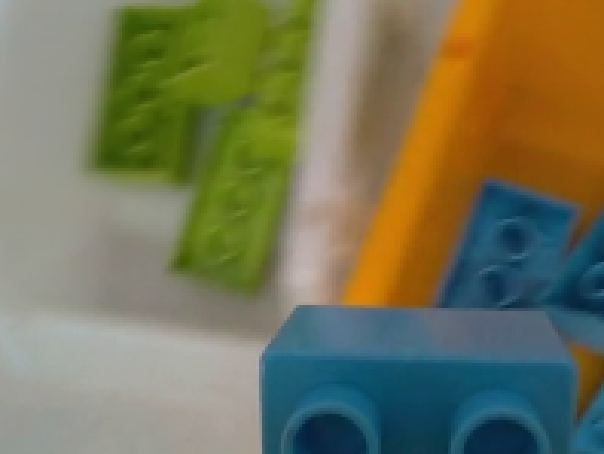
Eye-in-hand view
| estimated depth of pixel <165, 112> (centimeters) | 27 |
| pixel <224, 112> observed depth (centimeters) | 27 |
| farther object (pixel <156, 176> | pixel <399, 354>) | pixel <156, 176> |
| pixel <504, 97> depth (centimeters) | 23 |
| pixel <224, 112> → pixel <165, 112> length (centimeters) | 2 |
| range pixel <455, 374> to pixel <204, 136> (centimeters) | 22 |
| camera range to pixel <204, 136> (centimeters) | 28 |
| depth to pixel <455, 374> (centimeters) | 7 |
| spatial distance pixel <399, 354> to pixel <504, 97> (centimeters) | 18 |
